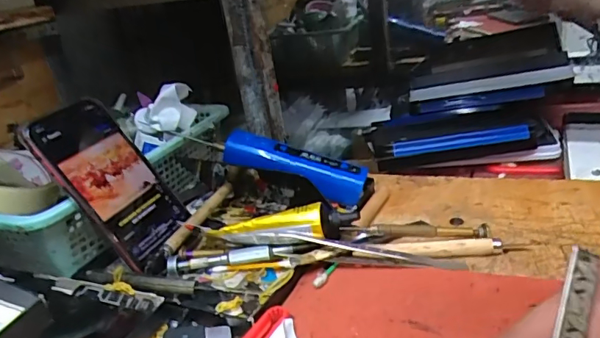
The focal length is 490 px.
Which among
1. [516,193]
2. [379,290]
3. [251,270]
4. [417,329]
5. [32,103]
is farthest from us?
[32,103]

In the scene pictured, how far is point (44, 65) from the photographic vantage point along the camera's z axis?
1.700 feet

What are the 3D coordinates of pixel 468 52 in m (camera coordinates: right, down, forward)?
(0.217, -0.150, 0.630)

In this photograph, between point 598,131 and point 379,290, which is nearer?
point 379,290

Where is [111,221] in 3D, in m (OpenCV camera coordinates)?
(-0.139, 0.039, 0.360)

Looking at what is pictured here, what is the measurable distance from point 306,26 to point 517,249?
0.638 m

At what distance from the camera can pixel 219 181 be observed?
48.8cm

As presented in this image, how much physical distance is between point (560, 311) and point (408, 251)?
0.676 feet

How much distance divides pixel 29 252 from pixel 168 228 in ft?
0.337

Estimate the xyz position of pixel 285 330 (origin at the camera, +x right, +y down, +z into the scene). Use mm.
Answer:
(-9, 96, 292)

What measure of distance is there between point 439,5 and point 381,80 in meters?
0.378

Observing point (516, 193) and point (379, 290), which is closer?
point (379, 290)

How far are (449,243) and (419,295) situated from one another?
5.4cm

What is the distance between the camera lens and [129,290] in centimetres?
32.7

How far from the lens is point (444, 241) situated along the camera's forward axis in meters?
0.352

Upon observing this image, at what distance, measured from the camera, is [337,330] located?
0.974 feet

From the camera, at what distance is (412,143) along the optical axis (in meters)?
0.502

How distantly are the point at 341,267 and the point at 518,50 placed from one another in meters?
0.449

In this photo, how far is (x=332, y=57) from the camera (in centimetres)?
88.7

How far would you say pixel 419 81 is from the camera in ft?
1.894

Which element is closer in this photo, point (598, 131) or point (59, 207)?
point (59, 207)

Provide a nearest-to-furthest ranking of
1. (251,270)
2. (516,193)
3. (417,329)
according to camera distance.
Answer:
(417,329) → (251,270) → (516,193)

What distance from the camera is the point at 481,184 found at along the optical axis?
1.435 feet
